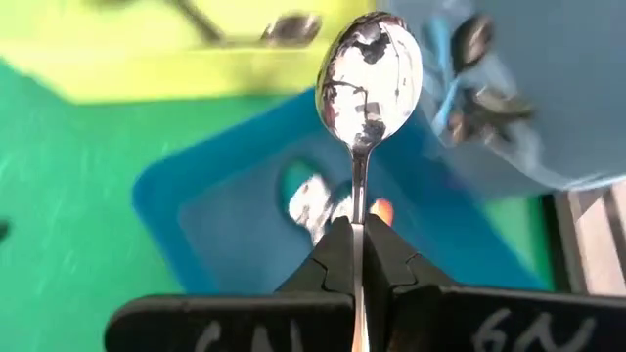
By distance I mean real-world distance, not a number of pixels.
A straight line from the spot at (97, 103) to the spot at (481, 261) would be 328 millimeters long.
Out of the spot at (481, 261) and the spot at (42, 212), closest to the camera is the spot at (42, 212).
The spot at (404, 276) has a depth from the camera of 65 millimeters.
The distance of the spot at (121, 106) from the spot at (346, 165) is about 189 millimeters.
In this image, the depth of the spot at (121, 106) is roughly 248 millimeters.
